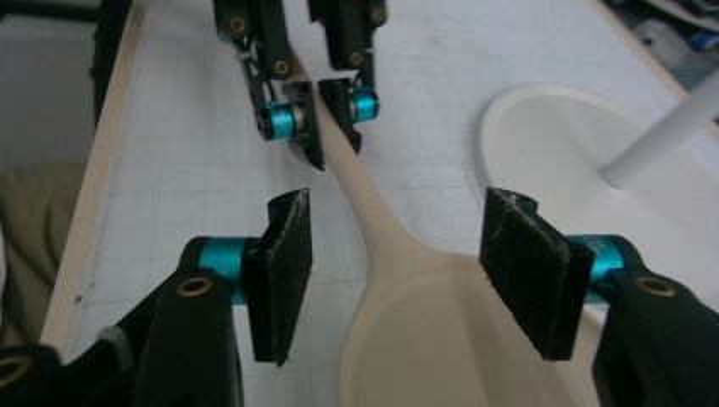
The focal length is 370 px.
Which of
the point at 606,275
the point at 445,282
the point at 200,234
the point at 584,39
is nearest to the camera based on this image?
the point at 606,275

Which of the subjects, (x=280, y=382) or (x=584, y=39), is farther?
(x=584, y=39)

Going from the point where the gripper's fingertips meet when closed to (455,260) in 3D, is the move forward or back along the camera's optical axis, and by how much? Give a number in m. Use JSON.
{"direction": "forward", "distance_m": 0.031}

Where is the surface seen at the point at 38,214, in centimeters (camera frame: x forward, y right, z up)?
(27.1, -23.8, -0.9)

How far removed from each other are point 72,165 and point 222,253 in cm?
32.5

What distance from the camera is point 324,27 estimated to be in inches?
6.85

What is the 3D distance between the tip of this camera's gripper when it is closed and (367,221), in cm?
4.0

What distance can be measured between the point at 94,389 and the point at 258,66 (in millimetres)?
133

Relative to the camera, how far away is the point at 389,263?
0.480ft

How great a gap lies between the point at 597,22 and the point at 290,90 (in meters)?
0.469

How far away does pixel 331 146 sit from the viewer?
0.167 m

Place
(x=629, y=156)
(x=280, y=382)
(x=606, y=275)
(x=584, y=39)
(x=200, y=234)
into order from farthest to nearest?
(x=584, y=39) → (x=629, y=156) → (x=200, y=234) → (x=280, y=382) → (x=606, y=275)

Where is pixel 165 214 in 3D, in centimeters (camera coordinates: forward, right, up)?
(19.0, -10.0, -0.6)

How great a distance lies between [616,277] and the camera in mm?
67

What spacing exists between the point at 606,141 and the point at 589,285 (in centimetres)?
27.9

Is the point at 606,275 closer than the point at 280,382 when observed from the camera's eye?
Yes

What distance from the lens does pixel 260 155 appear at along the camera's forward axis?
8.86 inches

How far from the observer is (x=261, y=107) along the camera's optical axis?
15.9 cm

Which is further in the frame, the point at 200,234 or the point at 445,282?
the point at 200,234

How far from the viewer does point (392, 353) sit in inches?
5.31

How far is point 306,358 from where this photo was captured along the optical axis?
167 millimetres

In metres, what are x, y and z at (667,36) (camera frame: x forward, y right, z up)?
(2.165, 1.819, 0.984)

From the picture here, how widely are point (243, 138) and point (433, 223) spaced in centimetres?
12.9

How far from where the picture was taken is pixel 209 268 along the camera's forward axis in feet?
0.233

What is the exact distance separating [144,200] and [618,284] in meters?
0.203

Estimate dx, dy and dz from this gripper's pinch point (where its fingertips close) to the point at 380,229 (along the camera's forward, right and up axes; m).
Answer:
(0.038, 0.000, -0.004)

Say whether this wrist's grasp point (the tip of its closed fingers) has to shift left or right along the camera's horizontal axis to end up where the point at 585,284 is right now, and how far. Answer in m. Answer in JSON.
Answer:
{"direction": "right", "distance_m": 0.035}
